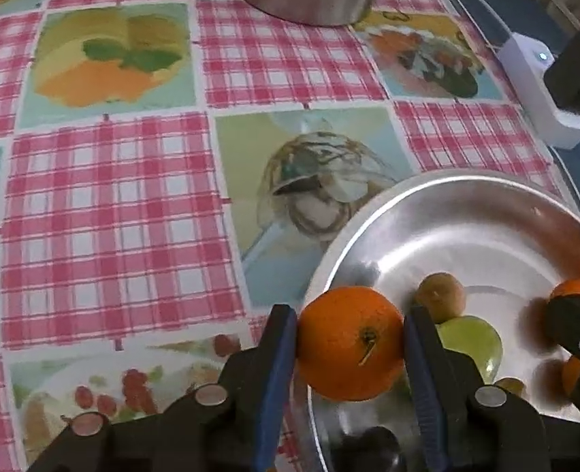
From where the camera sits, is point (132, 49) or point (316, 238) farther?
point (132, 49)

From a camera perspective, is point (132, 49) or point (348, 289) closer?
point (348, 289)

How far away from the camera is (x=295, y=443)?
171mm

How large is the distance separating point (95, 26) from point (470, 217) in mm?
288

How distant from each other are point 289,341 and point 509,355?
0.534ft

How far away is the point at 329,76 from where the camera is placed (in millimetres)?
270

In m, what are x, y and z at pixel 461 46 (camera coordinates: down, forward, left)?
(-0.171, 0.328, -0.152)

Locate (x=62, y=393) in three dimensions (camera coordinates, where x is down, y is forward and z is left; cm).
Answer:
(7.1, 16.0, 10.4)

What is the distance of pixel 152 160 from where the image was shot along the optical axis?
219 millimetres

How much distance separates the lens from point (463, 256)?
0.23m

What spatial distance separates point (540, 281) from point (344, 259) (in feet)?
0.47

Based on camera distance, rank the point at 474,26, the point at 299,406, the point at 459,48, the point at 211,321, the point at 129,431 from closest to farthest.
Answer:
the point at 129,431
the point at 299,406
the point at 211,321
the point at 459,48
the point at 474,26

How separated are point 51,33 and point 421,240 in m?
0.29

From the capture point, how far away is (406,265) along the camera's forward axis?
0.22 metres

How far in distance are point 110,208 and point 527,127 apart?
0.31 m

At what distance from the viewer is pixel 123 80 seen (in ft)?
0.78

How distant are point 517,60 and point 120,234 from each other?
348mm

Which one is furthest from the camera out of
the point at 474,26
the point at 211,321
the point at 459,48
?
the point at 474,26

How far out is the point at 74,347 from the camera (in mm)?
170

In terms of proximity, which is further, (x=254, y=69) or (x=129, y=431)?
(x=254, y=69)

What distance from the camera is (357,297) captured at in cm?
12.3

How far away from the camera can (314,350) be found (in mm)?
117

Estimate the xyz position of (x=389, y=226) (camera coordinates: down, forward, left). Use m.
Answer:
(-0.004, 0.203, -0.049)
